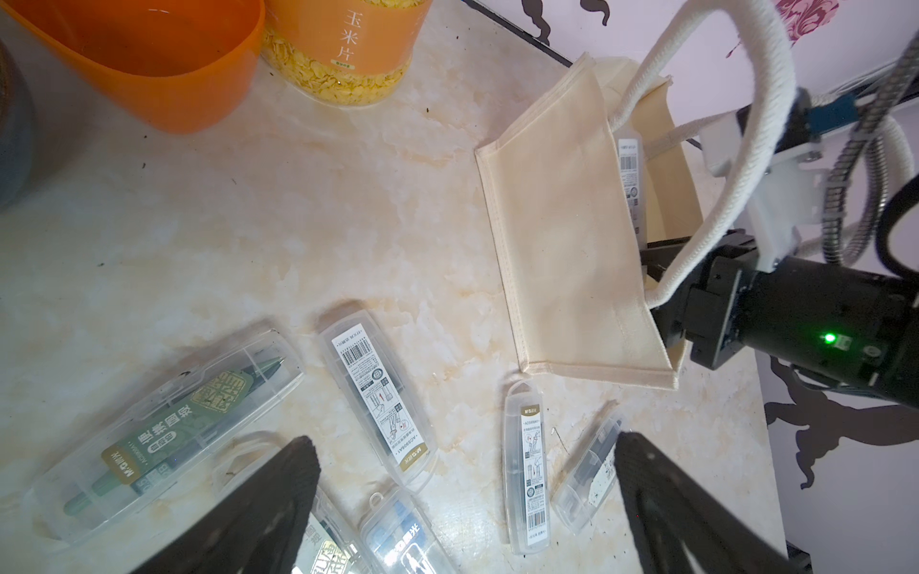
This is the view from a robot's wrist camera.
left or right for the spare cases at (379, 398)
Left.
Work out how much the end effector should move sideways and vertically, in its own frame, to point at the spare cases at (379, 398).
6.3cm to the left, 10.1cm down.
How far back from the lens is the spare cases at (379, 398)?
24.5cm.
